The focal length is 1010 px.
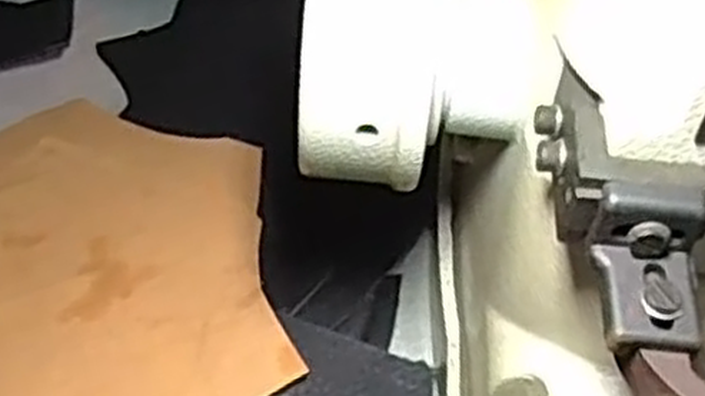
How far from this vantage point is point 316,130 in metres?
0.284

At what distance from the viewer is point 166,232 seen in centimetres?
46.1

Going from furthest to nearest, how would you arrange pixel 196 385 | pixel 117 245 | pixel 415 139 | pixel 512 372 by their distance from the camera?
pixel 117 245 → pixel 196 385 → pixel 512 372 → pixel 415 139

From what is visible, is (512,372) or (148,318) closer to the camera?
(512,372)

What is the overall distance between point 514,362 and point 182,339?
16.2cm

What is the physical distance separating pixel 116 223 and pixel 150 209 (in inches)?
0.67

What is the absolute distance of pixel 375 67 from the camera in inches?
10.91

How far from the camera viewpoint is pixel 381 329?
0.445 metres

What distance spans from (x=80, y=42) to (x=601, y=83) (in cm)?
38.2

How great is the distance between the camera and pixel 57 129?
501 mm

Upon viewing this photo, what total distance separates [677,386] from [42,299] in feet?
0.967

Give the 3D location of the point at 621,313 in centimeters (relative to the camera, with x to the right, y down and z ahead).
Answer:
(6.2, 2.7, 23.4)

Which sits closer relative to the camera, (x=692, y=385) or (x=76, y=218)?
(x=692, y=385)

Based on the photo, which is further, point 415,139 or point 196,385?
point 196,385

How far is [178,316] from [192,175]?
7.8cm

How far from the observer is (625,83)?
0.245 metres

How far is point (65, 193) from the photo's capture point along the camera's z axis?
0.472m

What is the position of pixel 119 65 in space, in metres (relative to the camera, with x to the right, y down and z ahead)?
(-0.128, -0.073, 0.558)

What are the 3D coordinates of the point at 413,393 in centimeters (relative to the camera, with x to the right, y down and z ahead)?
(2.6, 8.3, 42.7)

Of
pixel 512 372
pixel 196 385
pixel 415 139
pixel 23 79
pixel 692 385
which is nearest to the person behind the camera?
pixel 692 385

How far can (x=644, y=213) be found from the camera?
235 mm

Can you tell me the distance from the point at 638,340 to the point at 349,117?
0.101 m

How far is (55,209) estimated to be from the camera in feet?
1.525
